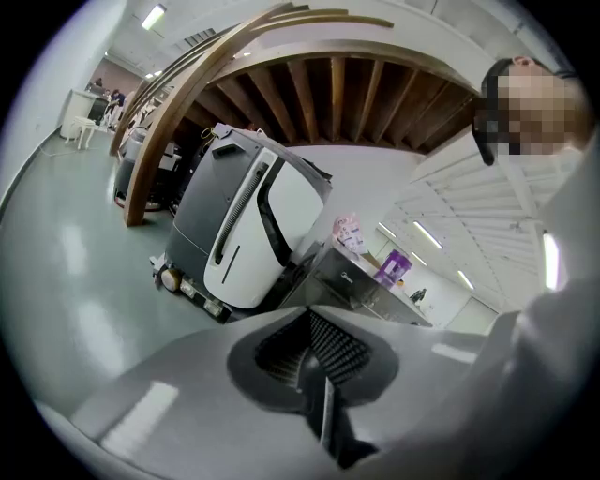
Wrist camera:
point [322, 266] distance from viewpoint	471 mm
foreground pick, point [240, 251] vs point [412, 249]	point [240, 251]
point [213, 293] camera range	662 mm
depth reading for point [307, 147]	1723 mm
